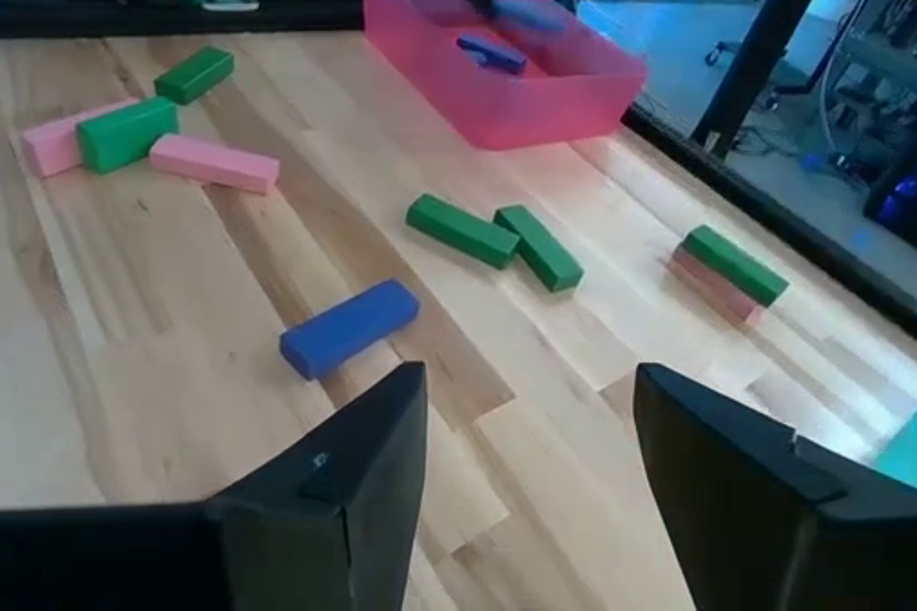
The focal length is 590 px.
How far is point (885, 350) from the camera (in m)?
0.43
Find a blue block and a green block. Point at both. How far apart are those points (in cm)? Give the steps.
Blue block: pixel (359, 321), depth ≈ 30.9 cm
Green block: pixel (468, 232), depth ≈ 38.5 cm
Difference across the image ≈ 7.5 cm
Depth difference = 38.5 − 30.9 = 7.6 cm
Straight-line distance = √(difference across the image² + depth difference²) = √(7.5² + 7.6²) = 10.7 cm
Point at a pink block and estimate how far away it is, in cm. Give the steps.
Location: (185, 156)
Opposite edges: (152, 148), (275, 178)
Span in pixels = √((275 − 152)² + (178 − 148)²) = 127 px
Real span ≈ 7.8 cm
Depth = focal length × real span ÷ span in pixels = 590 × 7.8 ÷ 127 = 36.2 cm
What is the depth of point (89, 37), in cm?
47.7
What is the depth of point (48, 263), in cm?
30.4
